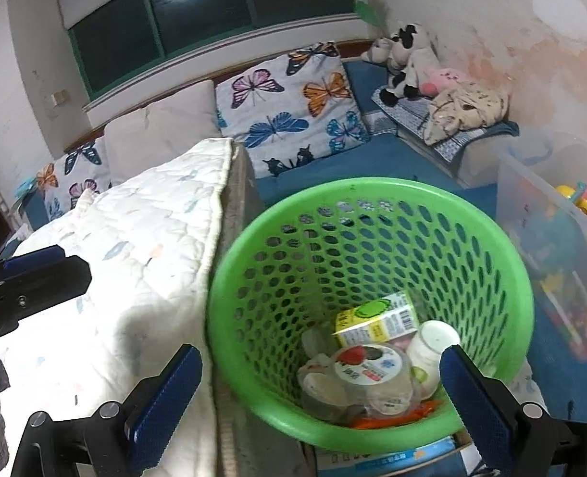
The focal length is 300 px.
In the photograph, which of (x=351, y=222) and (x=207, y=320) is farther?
(x=351, y=222)

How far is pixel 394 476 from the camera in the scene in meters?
0.308

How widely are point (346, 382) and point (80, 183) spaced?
1.448 metres

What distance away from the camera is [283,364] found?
317mm

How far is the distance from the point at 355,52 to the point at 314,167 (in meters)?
0.638

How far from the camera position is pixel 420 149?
3.342 feet

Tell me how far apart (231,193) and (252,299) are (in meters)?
0.195

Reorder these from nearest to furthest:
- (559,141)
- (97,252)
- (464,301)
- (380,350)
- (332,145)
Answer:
(464,301) < (380,350) < (97,252) < (559,141) < (332,145)

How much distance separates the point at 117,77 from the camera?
1.682 metres

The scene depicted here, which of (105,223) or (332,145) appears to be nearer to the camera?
(105,223)

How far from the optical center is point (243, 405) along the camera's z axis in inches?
7.27

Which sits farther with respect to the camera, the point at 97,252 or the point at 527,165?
the point at 527,165

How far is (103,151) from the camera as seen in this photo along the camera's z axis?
1157 millimetres

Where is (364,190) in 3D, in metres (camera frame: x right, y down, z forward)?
(0.077, -0.053, 0.317)

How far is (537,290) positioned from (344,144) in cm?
92.6

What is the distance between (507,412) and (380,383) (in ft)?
0.745

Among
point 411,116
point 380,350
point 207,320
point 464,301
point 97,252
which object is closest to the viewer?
point 207,320

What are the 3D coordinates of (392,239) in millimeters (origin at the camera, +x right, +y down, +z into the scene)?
(118, 0, 342)

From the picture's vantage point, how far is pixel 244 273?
0.892 feet

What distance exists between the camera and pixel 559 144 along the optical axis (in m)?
0.476

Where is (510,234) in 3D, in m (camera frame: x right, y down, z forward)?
(0.437, -0.018, 0.485)

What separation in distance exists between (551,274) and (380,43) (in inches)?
45.47

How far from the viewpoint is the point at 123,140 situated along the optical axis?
1.128 m
